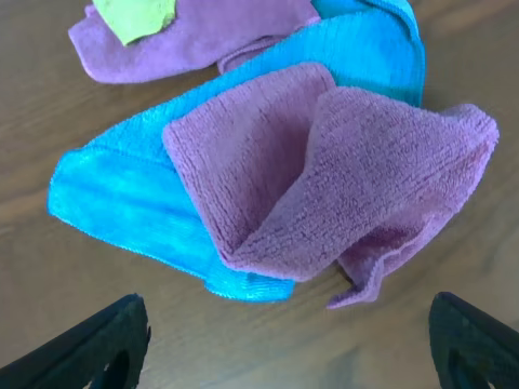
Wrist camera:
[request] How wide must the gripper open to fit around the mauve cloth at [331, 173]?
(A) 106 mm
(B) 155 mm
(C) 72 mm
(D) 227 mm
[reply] A
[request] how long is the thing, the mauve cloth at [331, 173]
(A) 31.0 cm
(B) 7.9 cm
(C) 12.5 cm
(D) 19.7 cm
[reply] D
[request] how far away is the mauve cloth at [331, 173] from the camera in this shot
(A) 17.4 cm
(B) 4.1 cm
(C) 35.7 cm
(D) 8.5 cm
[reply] A
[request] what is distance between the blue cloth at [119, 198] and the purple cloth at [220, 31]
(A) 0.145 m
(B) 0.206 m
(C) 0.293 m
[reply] A
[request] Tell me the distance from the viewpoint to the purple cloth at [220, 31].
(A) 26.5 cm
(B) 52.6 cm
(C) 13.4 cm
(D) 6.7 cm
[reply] A
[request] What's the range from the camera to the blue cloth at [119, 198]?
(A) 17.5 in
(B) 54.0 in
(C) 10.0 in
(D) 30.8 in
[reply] C
